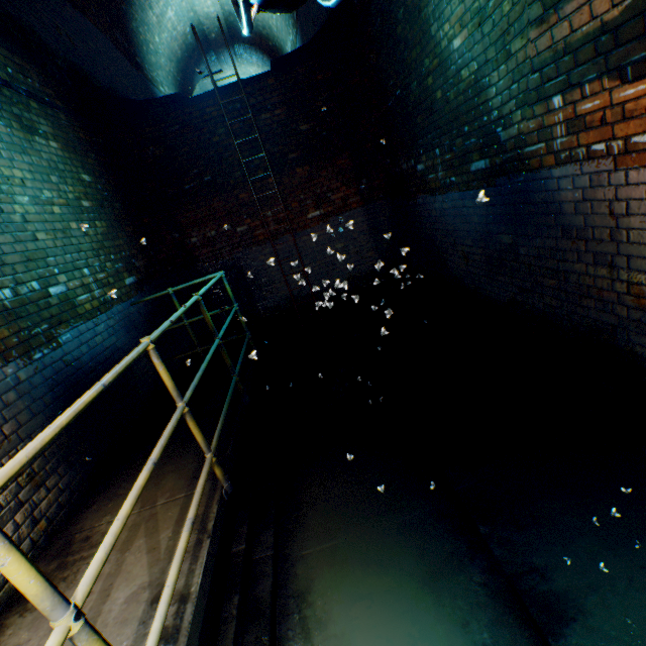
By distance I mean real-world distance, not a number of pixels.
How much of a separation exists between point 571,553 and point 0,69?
7.00 m

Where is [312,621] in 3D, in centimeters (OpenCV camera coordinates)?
(-8, 215, 233)

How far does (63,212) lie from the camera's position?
3.86m

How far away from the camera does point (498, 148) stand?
9.89ft

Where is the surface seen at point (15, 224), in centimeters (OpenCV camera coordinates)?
(-298, -95, 313)

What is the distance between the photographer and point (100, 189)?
4.85 meters

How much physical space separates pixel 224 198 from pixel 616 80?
5.74 meters

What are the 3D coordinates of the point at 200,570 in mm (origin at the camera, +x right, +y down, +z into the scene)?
(-708, 1430, 1864)

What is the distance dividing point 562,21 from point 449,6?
158cm

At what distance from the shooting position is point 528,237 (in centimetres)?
302

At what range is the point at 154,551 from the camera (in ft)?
6.84

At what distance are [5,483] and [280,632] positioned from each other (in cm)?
229

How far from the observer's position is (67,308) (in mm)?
3418

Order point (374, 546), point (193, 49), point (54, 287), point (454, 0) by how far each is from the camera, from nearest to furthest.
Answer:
1. point (374, 546)
2. point (454, 0)
3. point (54, 287)
4. point (193, 49)

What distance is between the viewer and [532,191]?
278cm

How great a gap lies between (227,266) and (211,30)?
1164 centimetres

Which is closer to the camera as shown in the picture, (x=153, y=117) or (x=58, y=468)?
(x=58, y=468)

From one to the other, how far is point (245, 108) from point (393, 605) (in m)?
7.06

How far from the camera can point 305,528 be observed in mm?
3021

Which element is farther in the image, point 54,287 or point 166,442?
point 54,287

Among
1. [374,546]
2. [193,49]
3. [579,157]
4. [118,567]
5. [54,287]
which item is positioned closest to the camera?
[118,567]

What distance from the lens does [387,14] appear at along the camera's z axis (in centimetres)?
416
